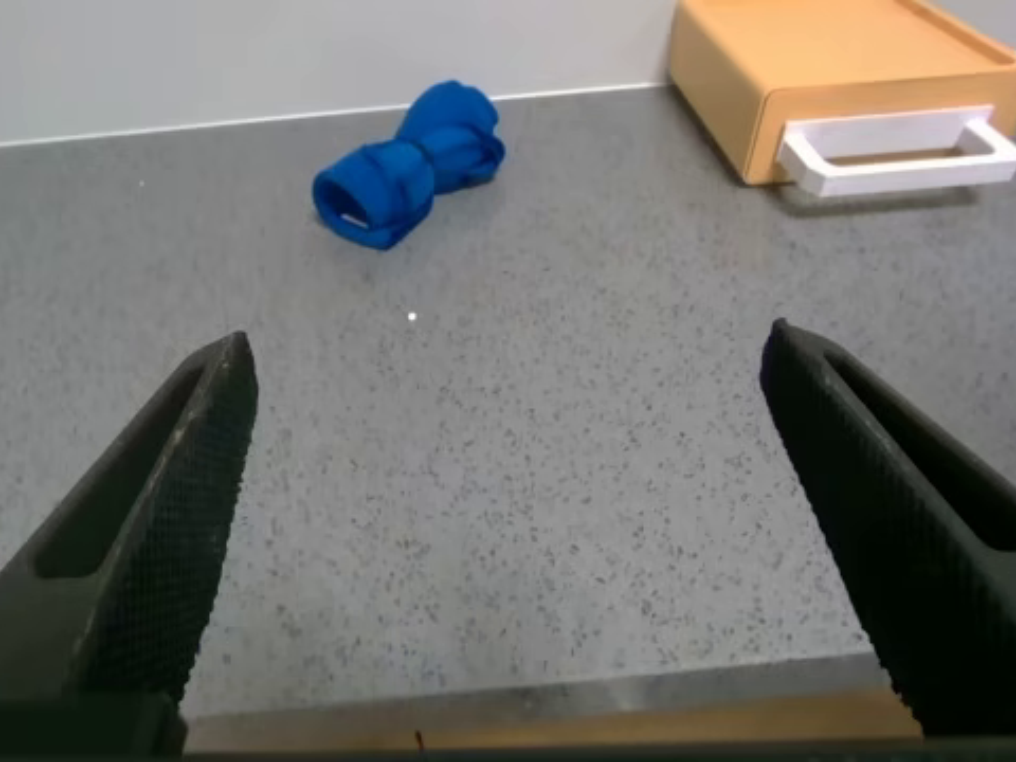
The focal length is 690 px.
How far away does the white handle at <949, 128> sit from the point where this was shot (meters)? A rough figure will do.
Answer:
Roughly 0.49 meters from the viewpoint.
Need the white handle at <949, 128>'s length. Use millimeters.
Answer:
That's around 154 millimeters.
